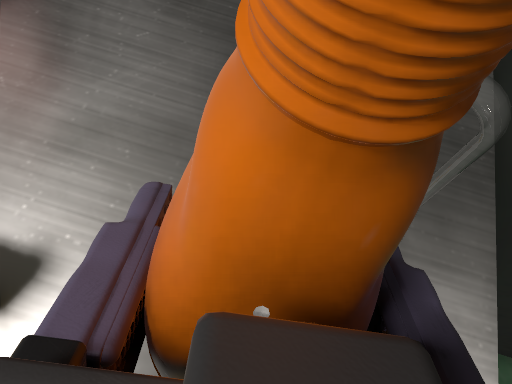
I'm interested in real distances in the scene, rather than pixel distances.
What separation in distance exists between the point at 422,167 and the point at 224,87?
0.034 m

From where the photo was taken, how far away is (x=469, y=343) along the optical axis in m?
0.288

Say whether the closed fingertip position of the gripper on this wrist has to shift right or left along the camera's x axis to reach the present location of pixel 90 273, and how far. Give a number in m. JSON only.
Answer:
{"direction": "left", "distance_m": 0.042}

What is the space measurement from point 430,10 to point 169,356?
8.2 cm

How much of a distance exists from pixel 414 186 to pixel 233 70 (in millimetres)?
34

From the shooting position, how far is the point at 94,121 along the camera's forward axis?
1.097ft

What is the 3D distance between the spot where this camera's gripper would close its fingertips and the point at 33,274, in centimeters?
19.0

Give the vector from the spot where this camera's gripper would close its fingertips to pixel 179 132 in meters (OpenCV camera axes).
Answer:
(-0.064, -0.063, 0.182)

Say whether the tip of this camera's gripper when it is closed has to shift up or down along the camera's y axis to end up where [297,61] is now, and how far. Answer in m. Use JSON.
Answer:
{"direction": "up", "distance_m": 0.029}

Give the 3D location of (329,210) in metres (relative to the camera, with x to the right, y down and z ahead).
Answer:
(0.011, 0.003, 0.063)

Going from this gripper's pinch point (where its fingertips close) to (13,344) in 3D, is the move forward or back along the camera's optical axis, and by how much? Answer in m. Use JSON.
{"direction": "forward", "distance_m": 0.094}

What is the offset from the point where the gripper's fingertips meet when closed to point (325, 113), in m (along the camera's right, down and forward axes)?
(0.007, -0.024, -0.106)

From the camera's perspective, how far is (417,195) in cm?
6.9

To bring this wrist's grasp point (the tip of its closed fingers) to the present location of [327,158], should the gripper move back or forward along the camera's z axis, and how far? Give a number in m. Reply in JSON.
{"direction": "back", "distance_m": 0.100}

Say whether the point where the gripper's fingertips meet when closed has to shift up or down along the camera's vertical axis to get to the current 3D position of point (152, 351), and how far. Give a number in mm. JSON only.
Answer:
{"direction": "down", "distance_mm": 23}

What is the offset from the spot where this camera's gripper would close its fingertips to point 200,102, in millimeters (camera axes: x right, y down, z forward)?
(-49, -91, 200)

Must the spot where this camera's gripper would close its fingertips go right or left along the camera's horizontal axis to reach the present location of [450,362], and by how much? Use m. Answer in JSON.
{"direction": "right", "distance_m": 0.042}

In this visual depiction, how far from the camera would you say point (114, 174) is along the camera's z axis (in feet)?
1.031

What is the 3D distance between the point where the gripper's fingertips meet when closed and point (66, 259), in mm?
180

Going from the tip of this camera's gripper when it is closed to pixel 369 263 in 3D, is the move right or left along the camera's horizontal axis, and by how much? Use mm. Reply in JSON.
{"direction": "right", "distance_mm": 18}
